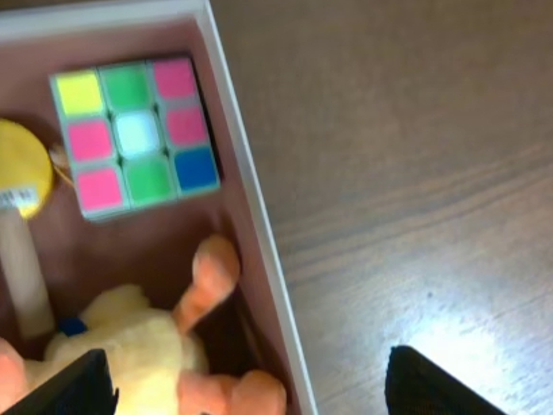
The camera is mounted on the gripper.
Input: From the camera, how far is point (321, 2)?
(1) 18.5 inches
(2) 32.2 inches
(3) 10.7 inches
(4) 6.1 inches
Output: (3) 10.7 inches
Input: Which one is farther, camera-wise: point (479, 69) or point (256, 407)?
(1) point (479, 69)
(2) point (256, 407)
Output: (1) point (479, 69)
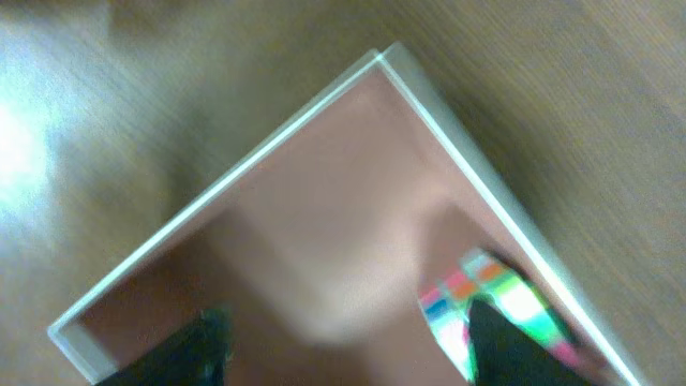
Input: From the camera, how far is point (81, 99)?
(1) 16.2 inches
(2) 5.5 inches
(3) 27.9 inches
(4) 9.4 inches
Output: (4) 9.4 inches
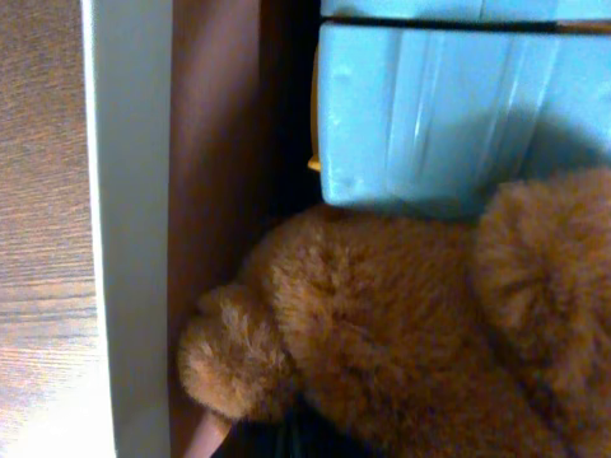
Input: From the camera, how far is point (26, 392)?
(1) 8.9 inches
(2) 13.8 inches
(3) 21.3 inches
(4) 32.9 inches
Output: (1) 8.9 inches
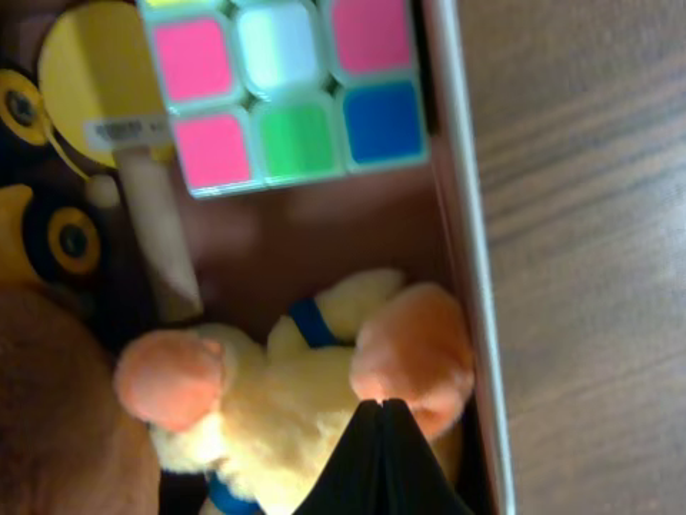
Input: From the camera, how far is point (302, 176)?
(1) 1.4 inches
(2) 4.2 inches
(3) 7.3 inches
(4) 2.4 inches
Output: (2) 4.2 inches
